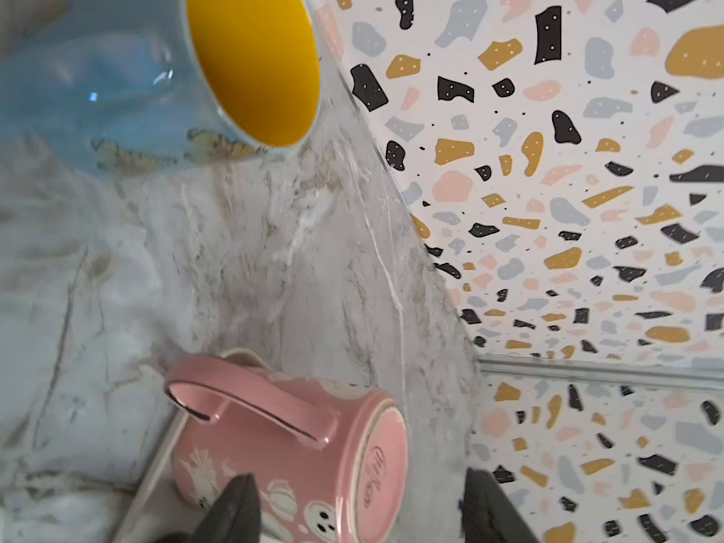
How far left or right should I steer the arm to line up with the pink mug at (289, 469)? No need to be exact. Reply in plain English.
Probably 4 centimeters left.
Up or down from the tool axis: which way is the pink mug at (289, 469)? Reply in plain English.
To aim directly at the pink mug at (289, 469), the end effector must shift, in its own frame, down.
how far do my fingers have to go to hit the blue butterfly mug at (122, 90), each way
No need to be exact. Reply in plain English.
8 centimeters left, 6 centimeters up and 9 centimeters forward in the hand's frame.
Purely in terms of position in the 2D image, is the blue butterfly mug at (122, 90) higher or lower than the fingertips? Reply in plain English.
In the 2D image, the blue butterfly mug at (122, 90) appears higher than the fingertips.
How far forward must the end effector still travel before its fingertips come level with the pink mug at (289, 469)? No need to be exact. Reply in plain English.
Close to 10 centimeters.
